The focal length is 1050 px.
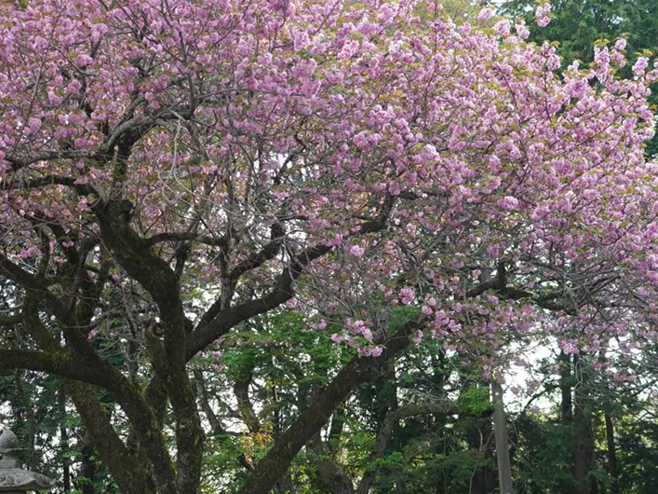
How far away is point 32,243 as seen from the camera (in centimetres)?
1164

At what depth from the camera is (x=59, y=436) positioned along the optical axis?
1043 inches

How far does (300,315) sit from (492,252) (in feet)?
20.1

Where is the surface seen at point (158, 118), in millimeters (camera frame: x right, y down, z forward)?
(-1397, -1054, 8820)

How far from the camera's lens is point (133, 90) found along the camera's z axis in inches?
358

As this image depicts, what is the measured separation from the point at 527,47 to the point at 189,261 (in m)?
4.83

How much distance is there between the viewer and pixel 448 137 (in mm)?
9444

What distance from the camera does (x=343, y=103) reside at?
890 centimetres

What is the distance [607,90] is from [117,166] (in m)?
4.78

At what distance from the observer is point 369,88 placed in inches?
359

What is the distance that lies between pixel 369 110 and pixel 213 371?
1110 cm

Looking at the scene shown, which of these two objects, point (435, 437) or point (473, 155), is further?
point (435, 437)

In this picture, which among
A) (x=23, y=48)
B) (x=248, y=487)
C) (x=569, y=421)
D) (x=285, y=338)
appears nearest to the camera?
(x=23, y=48)

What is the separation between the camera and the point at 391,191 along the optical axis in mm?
9235

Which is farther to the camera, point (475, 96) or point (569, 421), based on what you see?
point (569, 421)

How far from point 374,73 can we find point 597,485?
801 inches

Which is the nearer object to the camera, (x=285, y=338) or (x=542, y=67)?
(x=542, y=67)

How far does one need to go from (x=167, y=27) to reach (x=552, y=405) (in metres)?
20.1

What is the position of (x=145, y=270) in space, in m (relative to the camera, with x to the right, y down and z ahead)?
(-1.69, 0.22, 9.91)

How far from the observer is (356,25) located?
8980mm

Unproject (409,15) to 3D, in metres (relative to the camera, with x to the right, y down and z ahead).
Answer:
(0.73, -2.12, 9.63)

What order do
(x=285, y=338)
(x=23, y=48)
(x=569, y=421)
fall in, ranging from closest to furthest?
(x=23, y=48) < (x=285, y=338) < (x=569, y=421)

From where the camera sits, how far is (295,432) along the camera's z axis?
1106 cm
